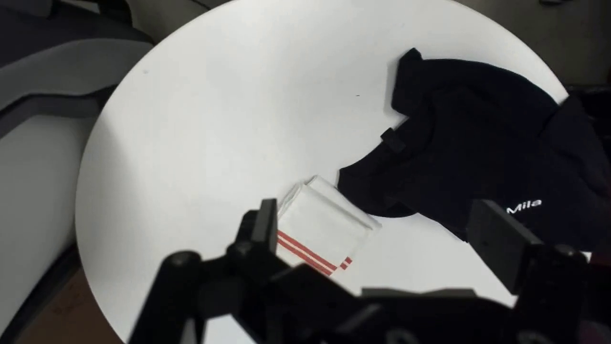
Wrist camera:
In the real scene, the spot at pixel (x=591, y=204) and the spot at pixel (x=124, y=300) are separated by 817 millimetres, point to point.
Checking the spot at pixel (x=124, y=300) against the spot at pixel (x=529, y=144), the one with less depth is the spot at pixel (x=529, y=144).
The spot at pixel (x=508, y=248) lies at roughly 131 millimetres from the camera.
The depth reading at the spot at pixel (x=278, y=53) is 506 millimetres.
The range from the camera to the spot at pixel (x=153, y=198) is 600 millimetres.
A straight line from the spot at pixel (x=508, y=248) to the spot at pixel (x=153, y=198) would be 578 millimetres long.
